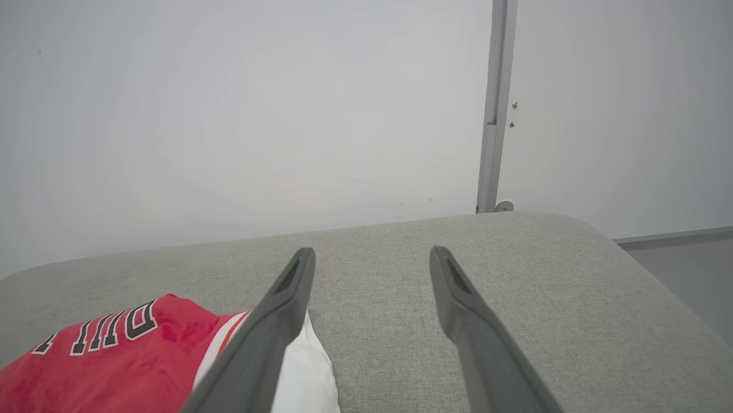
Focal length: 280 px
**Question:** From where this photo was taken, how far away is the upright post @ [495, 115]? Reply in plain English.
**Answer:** Maybe 612 mm.

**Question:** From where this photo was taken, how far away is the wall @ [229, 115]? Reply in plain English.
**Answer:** Maybe 532 mm.

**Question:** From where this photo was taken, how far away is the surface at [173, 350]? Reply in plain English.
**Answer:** Maybe 233 mm.

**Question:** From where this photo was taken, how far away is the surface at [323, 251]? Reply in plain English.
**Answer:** Maybe 418 mm.

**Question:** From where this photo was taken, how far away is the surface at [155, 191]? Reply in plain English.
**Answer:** Maybe 587 mm.

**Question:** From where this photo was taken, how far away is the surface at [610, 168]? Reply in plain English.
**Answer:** Maybe 695 mm.

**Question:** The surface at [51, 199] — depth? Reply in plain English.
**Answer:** The depth is 578 mm.

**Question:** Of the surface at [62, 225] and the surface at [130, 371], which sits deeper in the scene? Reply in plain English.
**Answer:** The surface at [62, 225] sits farther back.

